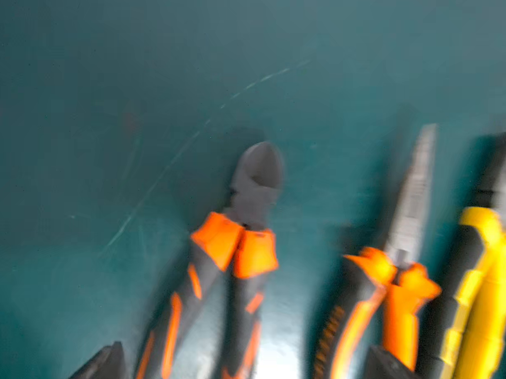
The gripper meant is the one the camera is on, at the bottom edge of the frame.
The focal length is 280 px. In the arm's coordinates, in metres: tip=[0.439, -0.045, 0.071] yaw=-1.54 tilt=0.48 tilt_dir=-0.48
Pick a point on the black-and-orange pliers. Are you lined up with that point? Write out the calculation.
Black-and-orange pliers: pixel (234, 237)
Going straight down, the gripper lands at: (219, 301)
Offset right in the picture ≈ 0.005 m
Offset up in the picture ≈ 0.035 m
Picture right, in the arm's axes = (cos(yaw), sin(yaw)) = (cos(-1.54), sin(-1.54)) = (0.031, -1.000)
Picture up, in the arm's axes = (-sin(yaw), cos(yaw)) = (1.000, 0.031)
Move = offset right × picture right + offset up × picture up = 0.005 × (0.031, -1.000) + 0.035 × (1.000, 0.031) = (0.035, -0.004) m
New position = tip + move = (0.439, -0.045) + (0.035, -0.004) = (0.474, -0.049) m
Distance to move = √(0.035² + (-0.004)²) = 0.035 m
Lined up (within 0.02 m)? 0.035 ≥ 0.02, so no
